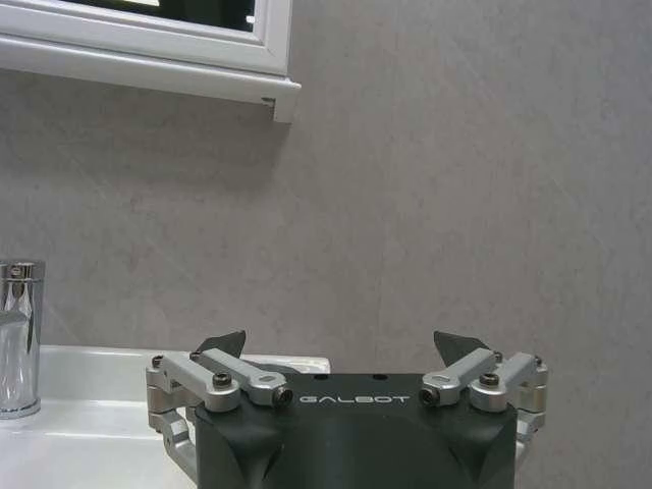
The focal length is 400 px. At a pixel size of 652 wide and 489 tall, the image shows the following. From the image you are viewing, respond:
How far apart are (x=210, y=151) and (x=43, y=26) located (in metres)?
0.24

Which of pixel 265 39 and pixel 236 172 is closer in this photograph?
pixel 265 39

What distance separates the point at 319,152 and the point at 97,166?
0.33 meters

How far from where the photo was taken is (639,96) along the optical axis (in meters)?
0.72

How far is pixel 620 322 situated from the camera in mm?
705

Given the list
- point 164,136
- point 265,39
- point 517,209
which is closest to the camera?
point 265,39

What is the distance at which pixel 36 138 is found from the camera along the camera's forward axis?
1.872ft

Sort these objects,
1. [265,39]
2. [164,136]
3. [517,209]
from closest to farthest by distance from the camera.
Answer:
[265,39], [164,136], [517,209]

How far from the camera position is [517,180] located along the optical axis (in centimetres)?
68.2

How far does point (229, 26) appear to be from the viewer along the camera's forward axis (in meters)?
0.52

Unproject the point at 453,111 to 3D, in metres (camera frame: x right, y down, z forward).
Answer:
(0.229, -0.229, 0.667)

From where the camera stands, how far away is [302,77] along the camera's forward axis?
63.0 centimetres

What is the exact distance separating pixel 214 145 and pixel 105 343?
0.34 metres

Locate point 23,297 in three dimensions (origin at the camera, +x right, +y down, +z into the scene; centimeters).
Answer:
(-35.7, 6.2, 48.1)

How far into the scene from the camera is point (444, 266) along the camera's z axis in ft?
2.18

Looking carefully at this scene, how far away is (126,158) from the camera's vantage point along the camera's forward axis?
58.9 centimetres

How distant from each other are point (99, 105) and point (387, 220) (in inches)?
18.55

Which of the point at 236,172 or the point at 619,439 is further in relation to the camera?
the point at 619,439

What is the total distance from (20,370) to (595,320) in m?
0.89

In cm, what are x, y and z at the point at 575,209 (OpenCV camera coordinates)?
(45.6, -6.7, 69.6)

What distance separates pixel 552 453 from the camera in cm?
68.6

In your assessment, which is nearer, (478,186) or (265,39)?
(265,39)

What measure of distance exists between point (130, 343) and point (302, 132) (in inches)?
16.20
